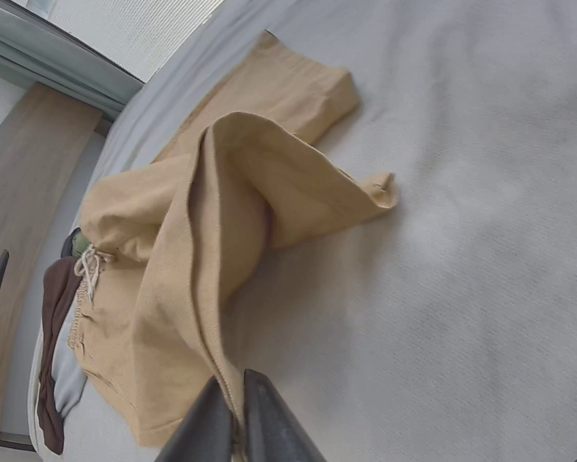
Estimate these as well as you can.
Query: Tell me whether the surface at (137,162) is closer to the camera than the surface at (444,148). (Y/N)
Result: N
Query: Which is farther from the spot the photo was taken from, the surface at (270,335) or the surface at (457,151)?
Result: The surface at (270,335) is the farther one.
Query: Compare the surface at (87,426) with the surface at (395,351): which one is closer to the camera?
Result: The surface at (395,351) is closer to the camera.
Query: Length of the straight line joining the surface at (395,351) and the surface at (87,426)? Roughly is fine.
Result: I get 42 centimeters.
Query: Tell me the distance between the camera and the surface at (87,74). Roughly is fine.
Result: Roughly 87 centimeters.
